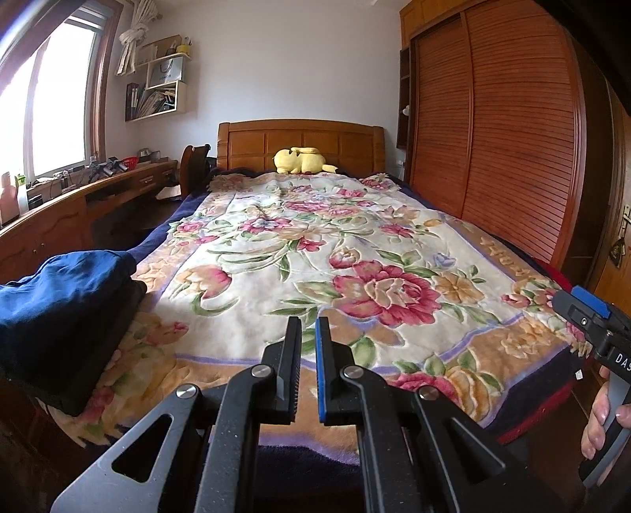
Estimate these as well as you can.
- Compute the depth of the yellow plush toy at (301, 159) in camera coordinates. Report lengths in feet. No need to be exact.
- 5 feet.
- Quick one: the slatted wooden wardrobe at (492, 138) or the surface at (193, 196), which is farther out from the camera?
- It would be the surface at (193, 196).
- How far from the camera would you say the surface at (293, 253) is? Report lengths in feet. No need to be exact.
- The camera is 2 feet from the surface at (293, 253).
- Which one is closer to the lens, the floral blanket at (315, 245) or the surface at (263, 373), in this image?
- The surface at (263, 373), by the look of it.
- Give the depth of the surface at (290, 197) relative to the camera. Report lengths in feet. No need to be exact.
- The camera is 4 feet from the surface at (290, 197).
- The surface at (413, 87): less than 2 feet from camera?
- no
